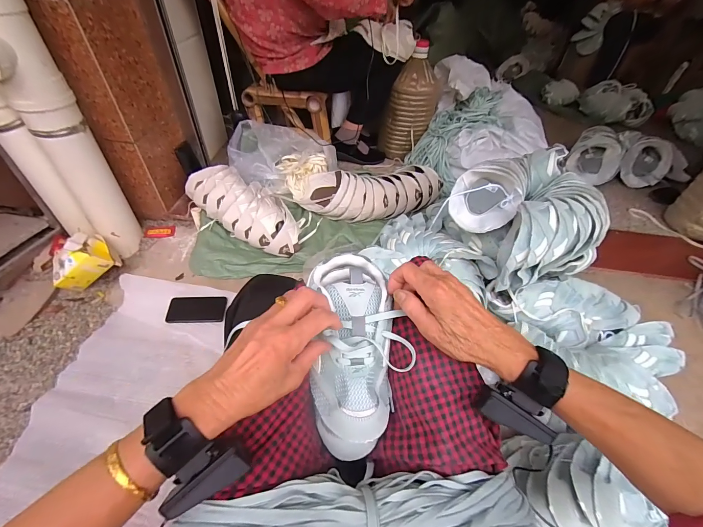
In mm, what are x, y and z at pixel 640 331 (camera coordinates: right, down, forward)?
(651, 153, 698)

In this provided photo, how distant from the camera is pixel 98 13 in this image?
69.9 centimetres

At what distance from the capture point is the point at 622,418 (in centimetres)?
25.4

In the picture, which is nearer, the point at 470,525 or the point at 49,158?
the point at 470,525

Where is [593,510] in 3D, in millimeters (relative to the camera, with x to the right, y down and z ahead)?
(363, 372, 465)

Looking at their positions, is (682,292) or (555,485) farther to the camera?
(682,292)

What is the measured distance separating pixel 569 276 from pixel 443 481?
2.259ft

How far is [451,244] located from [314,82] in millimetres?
823

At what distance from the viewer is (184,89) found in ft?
3.156

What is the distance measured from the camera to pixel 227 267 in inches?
36.09

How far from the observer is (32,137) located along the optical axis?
2.366 feet

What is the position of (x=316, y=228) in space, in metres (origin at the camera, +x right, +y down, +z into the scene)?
(-0.114, -0.115, 1.005)

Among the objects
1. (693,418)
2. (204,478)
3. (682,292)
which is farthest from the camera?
(682,292)

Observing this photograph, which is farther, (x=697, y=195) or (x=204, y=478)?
(x=697, y=195)

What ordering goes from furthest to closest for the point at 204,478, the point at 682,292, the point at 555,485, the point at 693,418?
the point at 682,292, the point at 693,418, the point at 555,485, the point at 204,478

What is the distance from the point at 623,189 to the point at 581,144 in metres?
0.246

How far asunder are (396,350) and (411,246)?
48.2 centimetres

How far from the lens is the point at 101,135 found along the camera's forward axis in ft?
2.719

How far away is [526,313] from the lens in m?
0.745

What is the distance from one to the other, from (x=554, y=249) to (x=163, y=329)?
97.5 cm

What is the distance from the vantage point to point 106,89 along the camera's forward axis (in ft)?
2.460

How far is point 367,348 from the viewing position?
0.359m

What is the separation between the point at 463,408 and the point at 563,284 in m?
0.598
